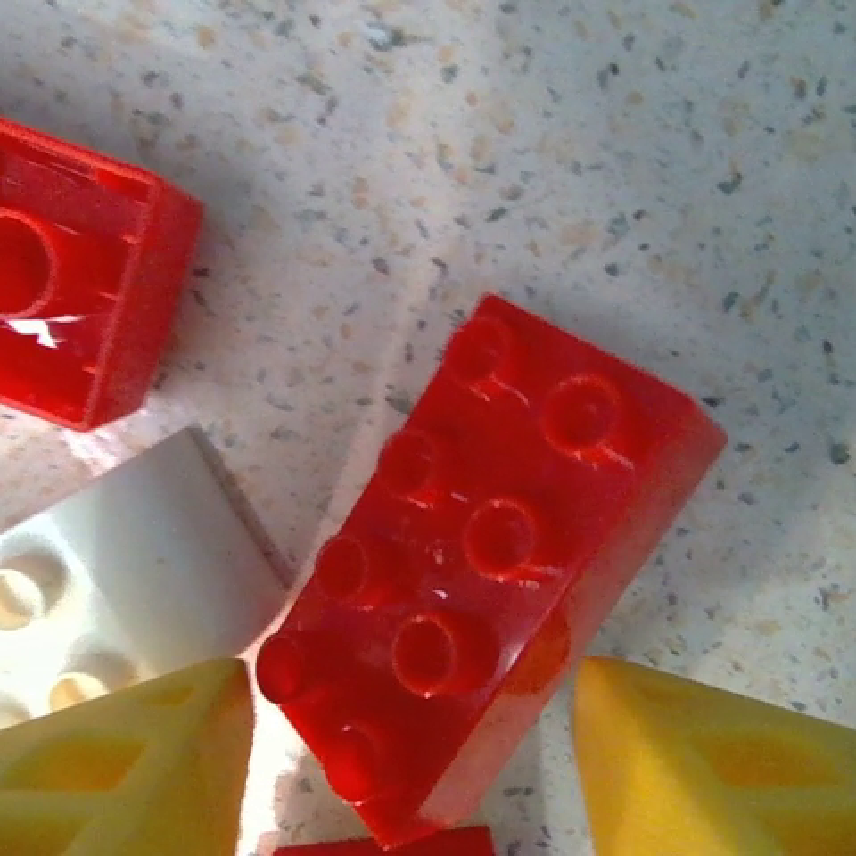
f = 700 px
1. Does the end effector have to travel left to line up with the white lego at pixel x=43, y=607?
yep
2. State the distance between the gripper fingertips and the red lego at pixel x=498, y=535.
The red lego at pixel x=498, y=535 is 2.9 centimeters away.
